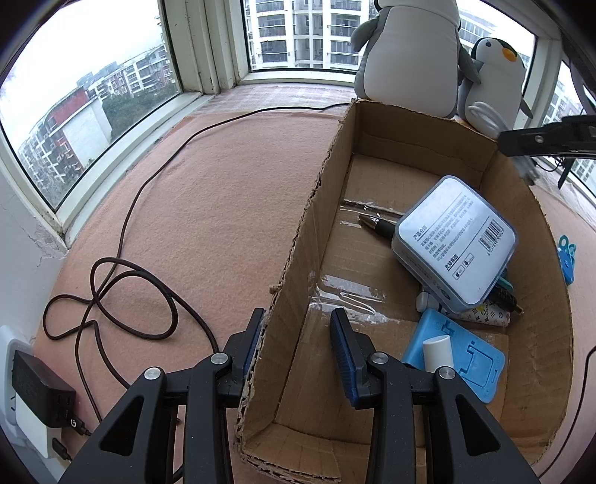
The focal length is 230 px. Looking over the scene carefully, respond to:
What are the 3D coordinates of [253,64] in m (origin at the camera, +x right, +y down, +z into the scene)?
(-0.105, -0.429, 0.381)

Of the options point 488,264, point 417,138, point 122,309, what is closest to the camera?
point 488,264

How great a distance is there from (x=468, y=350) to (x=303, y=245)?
0.387 feet

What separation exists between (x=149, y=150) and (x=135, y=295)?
24.7 cm

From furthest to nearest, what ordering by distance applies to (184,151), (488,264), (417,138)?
(184,151) → (417,138) → (488,264)

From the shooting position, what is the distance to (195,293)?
14.7cm

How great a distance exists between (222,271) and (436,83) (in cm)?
38.0

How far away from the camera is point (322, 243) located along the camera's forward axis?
14.3cm

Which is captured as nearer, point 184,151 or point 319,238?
point 319,238

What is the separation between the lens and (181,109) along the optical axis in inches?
13.02

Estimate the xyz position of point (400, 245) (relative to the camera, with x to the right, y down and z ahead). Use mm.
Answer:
(57, -4, 120)

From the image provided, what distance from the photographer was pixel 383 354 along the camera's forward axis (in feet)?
0.25

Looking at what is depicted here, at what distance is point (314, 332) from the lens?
12.6cm

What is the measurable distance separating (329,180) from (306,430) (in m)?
0.14

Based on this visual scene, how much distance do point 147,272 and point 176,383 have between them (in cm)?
8.8

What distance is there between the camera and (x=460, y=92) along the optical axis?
0.853 ft

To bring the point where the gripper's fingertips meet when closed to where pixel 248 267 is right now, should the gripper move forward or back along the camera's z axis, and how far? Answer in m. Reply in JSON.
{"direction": "forward", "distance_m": 0.026}

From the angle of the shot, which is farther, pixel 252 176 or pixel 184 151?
pixel 184 151

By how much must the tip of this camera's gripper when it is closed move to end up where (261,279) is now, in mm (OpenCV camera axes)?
(-25, -18, 21)

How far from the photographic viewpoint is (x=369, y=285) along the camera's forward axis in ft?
0.47

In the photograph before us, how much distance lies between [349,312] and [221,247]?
0.10m

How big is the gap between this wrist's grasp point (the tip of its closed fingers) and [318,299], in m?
0.01

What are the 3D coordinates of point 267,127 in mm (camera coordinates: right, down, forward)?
(-42, -165, 264)

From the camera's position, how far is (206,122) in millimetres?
294

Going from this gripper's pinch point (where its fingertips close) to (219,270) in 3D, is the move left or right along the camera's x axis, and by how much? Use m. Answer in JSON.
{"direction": "left", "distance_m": 0.057}

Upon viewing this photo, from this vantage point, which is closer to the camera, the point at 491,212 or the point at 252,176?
the point at 491,212

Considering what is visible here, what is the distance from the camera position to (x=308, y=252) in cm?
11.0
